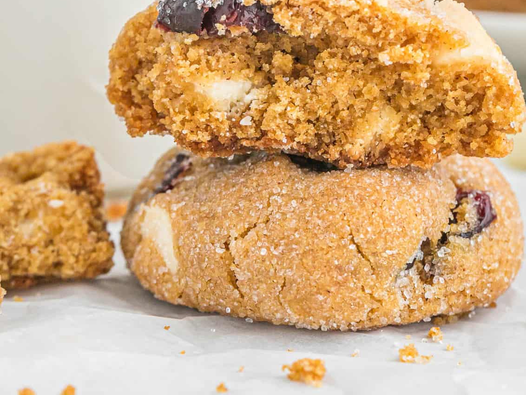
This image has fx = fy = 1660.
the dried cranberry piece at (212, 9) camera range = 22 cm
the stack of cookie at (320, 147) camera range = 23 cm
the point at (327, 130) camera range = 23 cm
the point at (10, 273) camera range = 24 cm
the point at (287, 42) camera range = 23 cm
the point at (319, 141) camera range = 23 cm
